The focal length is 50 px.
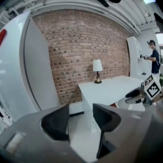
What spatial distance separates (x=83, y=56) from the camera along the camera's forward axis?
2.442ft

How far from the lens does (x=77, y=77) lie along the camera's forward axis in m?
0.813

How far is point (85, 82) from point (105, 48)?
808mm

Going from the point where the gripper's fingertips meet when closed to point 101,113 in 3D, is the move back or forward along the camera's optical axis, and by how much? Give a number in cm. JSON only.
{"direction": "back", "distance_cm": 4.7}

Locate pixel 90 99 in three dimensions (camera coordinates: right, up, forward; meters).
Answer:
(0.085, -0.162, 0.415)

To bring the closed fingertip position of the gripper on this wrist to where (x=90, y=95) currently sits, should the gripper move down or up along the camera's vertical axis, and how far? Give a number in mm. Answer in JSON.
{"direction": "down", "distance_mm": 93}

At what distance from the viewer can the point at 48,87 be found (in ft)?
1.443

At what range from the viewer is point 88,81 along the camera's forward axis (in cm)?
88.8

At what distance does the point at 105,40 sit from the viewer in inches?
30.14

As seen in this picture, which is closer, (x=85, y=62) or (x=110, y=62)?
(x=85, y=62)

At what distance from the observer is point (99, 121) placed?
67 millimetres

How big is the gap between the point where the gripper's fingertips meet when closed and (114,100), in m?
0.387

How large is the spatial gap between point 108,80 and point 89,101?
0.668 meters

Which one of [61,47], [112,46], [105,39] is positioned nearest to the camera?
[61,47]

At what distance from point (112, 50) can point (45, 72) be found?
1.322 metres

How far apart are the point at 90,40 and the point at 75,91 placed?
0.978 m

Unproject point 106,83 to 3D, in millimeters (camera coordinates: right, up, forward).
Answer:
(417, -25, 747)

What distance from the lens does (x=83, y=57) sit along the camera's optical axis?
75.4 centimetres

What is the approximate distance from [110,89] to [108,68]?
0.594m

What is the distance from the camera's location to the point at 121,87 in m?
0.541

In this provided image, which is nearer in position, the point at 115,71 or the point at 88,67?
the point at 88,67

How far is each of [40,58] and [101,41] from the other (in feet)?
3.492

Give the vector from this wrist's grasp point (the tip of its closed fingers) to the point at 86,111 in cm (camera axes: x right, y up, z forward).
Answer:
(7.1, -36.2, 48.8)

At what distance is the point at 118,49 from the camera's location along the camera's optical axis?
0.900 m

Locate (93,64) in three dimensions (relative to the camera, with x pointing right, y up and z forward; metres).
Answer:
(0.192, 0.265, 0.716)

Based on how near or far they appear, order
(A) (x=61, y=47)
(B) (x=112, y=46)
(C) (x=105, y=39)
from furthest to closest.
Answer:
(B) (x=112, y=46) → (C) (x=105, y=39) → (A) (x=61, y=47)

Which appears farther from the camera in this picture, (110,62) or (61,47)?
(110,62)
